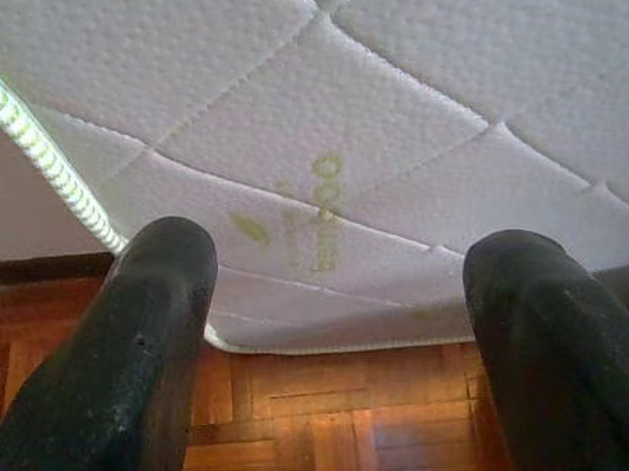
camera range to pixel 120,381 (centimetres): 6
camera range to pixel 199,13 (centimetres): 15
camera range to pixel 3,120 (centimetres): 19
